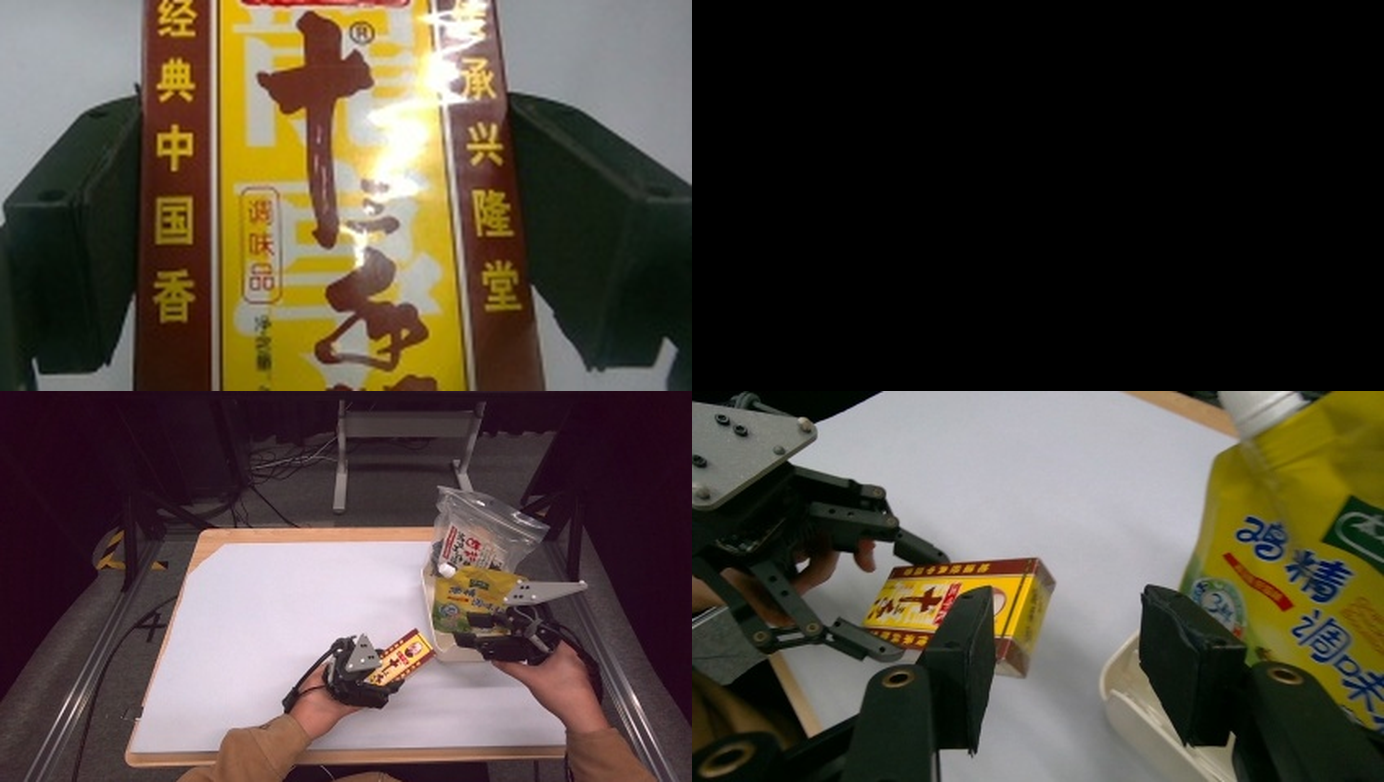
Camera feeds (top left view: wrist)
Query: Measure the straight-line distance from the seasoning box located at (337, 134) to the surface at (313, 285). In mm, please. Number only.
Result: 21
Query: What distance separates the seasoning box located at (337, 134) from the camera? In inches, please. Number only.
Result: 3.3
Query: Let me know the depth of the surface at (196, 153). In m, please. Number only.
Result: 0.080
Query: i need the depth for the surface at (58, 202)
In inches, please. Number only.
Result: 2.4
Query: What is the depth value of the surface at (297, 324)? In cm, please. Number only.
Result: 7.7
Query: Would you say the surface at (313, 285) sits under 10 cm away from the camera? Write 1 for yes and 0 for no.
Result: 1
